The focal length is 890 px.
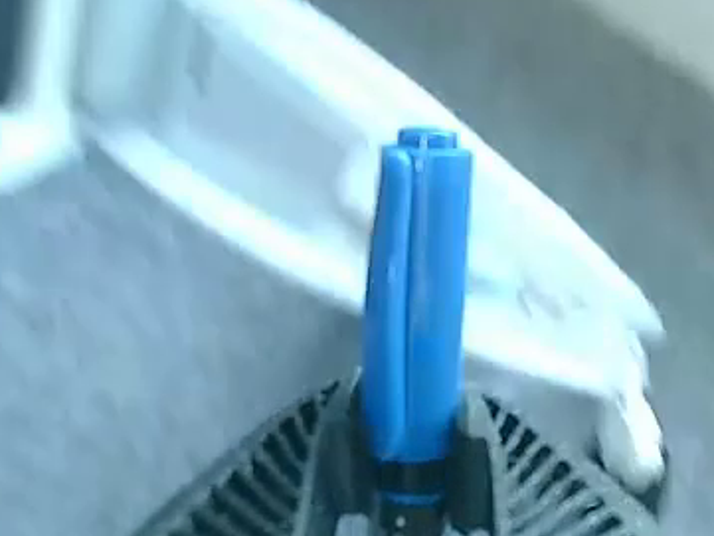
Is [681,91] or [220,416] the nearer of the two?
[220,416]

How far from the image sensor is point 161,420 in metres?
0.301

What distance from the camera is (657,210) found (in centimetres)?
37.2

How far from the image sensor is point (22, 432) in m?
0.298

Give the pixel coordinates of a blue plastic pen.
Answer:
[412, 297]

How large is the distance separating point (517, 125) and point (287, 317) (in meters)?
0.145

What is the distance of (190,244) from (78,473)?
3.83 inches

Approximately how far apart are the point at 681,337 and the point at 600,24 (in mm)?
197

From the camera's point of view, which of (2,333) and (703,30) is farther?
(703,30)

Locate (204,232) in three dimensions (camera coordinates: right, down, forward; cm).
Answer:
(-5.8, -1.4, 35.4)

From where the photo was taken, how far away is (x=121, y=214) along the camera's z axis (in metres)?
0.359

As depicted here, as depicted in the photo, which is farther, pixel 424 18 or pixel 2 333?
pixel 424 18

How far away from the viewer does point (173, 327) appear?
0.326 meters

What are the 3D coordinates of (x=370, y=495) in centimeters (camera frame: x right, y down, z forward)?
(0.2, 3.0, 12.1)

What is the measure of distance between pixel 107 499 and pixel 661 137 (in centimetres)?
27.9

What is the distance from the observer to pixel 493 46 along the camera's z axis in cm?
43.3

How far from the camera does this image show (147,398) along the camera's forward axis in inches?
12.08

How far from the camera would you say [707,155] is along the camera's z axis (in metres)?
0.397
